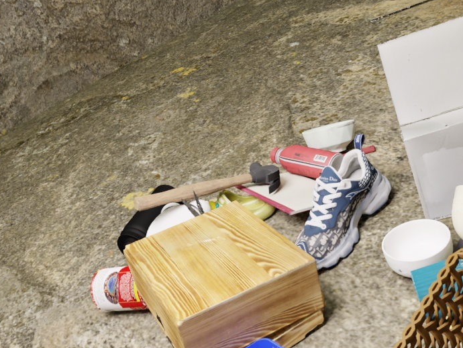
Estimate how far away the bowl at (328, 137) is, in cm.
135.8
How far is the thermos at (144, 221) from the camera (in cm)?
135.8
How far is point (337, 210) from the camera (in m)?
1.042
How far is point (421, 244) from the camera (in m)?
0.933
